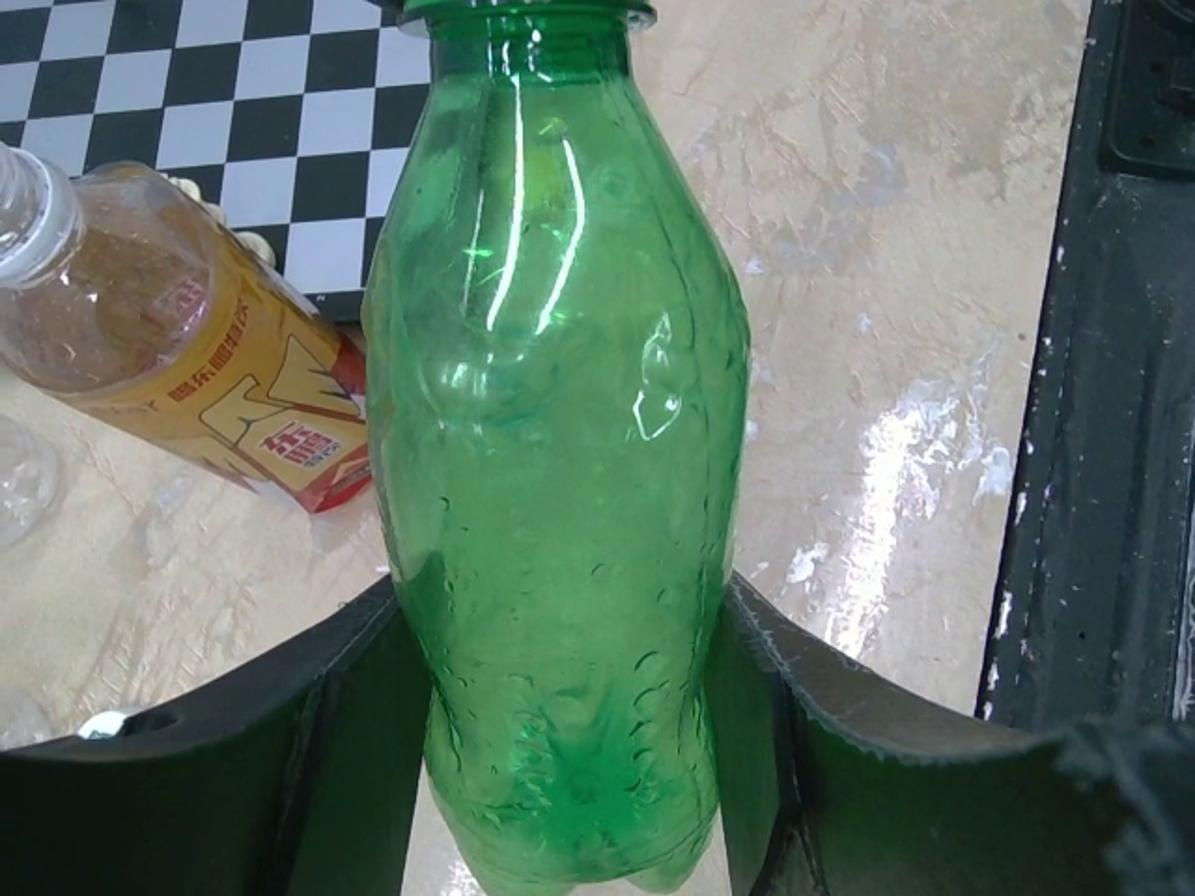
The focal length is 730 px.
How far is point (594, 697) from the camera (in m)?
0.100
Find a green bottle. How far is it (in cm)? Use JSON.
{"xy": [557, 318], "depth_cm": 8.4}
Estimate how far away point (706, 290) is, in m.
0.093
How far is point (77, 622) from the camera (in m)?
0.307
